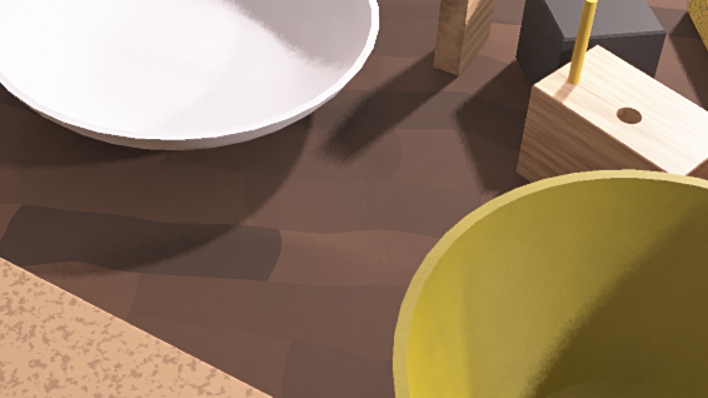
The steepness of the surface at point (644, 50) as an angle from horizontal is 90 deg.
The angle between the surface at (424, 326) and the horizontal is 69 deg.
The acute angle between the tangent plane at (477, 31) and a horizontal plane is 90 deg.
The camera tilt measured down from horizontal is 45 deg.
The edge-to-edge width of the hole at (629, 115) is 0.009 meters.
